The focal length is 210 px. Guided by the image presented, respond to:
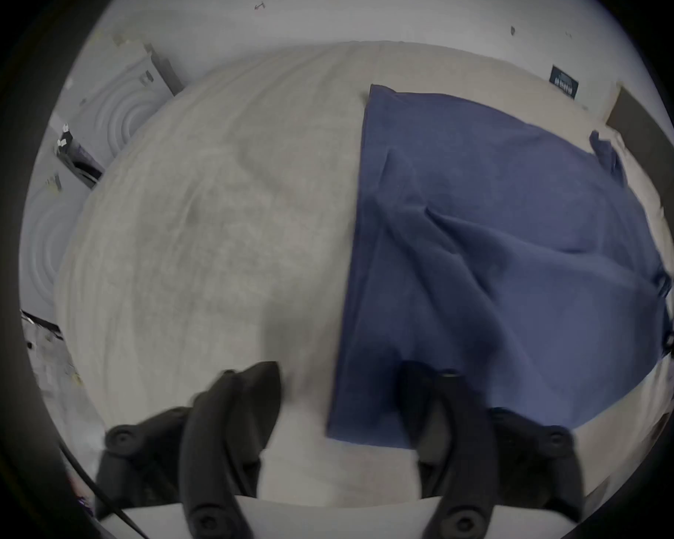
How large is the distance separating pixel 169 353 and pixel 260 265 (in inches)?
3.95

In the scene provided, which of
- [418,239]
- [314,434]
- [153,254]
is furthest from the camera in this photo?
[153,254]

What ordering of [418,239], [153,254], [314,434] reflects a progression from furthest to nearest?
[153,254] → [418,239] → [314,434]

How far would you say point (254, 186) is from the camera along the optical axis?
15.7cm

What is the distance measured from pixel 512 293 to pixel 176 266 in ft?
0.83

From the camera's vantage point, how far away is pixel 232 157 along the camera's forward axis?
0.18 meters

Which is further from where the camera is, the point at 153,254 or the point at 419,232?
the point at 153,254

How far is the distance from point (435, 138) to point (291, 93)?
0.21m

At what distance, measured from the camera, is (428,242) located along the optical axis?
123 millimetres

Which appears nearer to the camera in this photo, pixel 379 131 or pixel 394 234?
pixel 394 234

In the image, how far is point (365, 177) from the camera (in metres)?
0.14

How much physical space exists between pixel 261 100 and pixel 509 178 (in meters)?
0.32

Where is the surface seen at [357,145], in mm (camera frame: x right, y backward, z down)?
(17, -157, -104)

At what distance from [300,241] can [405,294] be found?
0.237ft

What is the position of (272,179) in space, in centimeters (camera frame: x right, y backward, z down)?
(-5.2, -15.6, -7.3)

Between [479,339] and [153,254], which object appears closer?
[479,339]

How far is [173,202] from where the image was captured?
0.569 feet

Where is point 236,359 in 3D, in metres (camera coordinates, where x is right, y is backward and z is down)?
(-0.061, -0.110, 0.054)

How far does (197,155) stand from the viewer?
0.20 metres

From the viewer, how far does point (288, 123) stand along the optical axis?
0.19 m

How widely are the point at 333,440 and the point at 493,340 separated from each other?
10.9 centimetres

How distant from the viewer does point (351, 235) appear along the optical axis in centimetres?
12.8

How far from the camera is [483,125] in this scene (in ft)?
0.50
